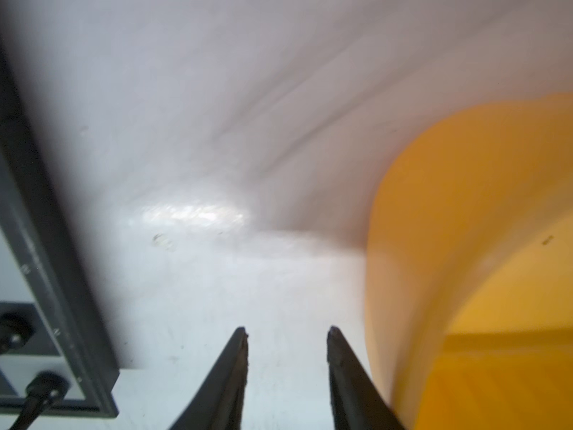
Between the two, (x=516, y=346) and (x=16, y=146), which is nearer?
(x=16, y=146)

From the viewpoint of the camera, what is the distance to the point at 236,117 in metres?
0.09

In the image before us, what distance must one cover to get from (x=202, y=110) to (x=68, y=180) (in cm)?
6.4

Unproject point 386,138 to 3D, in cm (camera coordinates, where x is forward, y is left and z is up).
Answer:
(9.4, -4.0, 2.9)

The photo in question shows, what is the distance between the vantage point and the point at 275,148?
0.10 m

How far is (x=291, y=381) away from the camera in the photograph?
0.542 ft

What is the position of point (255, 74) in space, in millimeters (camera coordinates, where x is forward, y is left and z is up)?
(84, 11, 47)

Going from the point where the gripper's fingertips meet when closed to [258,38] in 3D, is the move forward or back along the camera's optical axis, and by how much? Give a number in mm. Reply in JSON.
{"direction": "back", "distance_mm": 18}

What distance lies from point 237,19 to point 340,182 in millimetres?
66

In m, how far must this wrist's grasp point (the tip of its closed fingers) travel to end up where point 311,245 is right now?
0.04

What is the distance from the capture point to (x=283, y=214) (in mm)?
109

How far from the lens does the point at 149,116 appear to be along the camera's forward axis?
89mm

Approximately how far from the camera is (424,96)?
0.286 feet

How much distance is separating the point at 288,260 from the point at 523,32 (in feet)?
0.39

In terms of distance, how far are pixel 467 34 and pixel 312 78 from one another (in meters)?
0.05

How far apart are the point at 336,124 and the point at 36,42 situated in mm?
106

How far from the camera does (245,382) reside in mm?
93

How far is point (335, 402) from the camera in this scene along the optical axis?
8.6 centimetres

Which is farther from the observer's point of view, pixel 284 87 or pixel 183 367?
pixel 183 367

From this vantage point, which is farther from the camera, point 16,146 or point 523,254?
point 523,254

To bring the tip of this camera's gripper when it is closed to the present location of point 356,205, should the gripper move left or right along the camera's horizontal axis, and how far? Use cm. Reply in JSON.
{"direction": "right", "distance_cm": 3.2}

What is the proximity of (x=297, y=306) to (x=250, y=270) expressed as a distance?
33 mm

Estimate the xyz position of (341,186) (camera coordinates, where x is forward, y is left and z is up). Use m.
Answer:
(0.103, -0.024, 0.012)

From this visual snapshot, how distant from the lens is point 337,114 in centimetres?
9.0

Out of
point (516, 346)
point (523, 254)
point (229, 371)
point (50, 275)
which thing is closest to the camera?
point (229, 371)

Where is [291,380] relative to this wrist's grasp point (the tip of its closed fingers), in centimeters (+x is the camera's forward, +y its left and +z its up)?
(6.9, -0.5, -5.7)

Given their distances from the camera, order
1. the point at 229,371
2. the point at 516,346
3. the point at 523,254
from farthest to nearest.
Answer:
the point at 516,346 > the point at 523,254 > the point at 229,371
